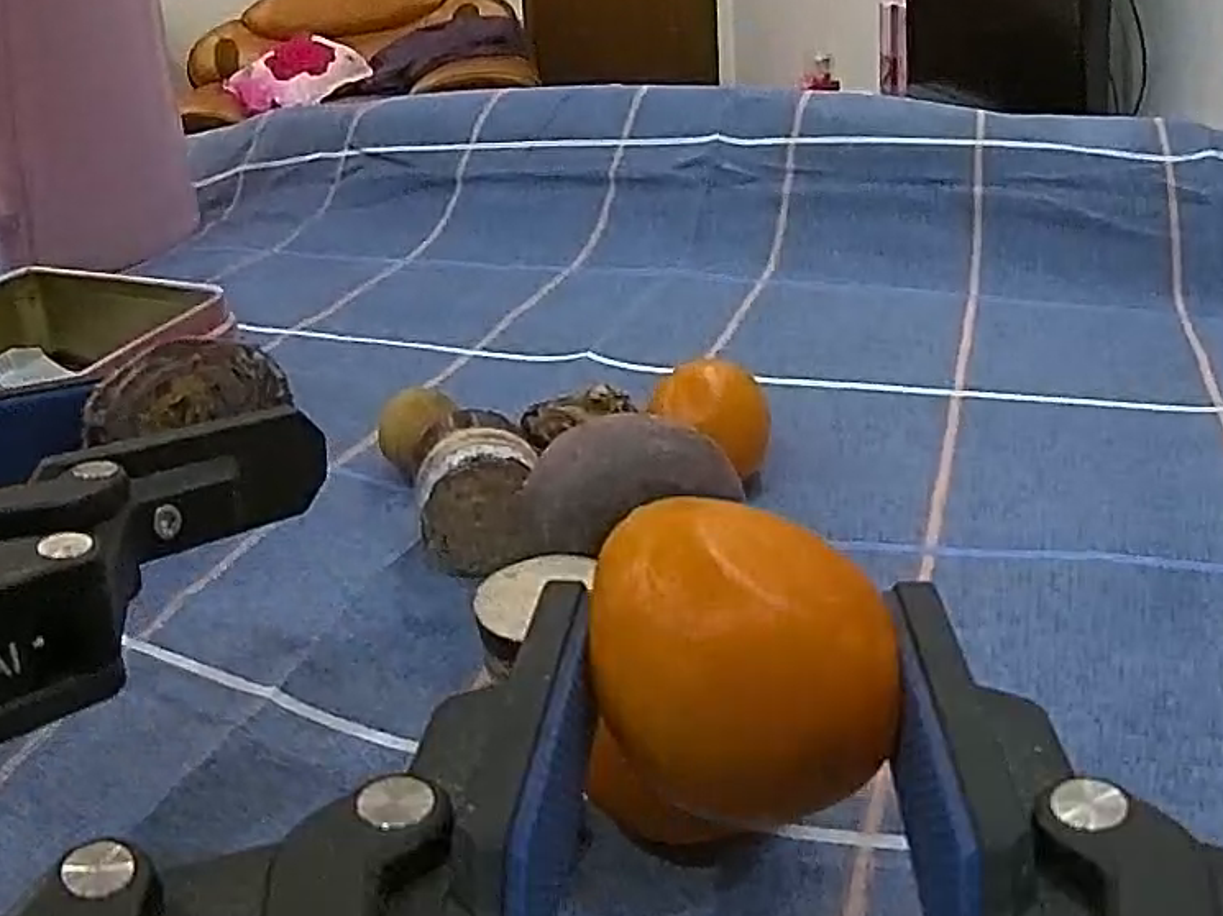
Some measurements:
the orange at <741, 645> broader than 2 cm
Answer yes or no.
yes
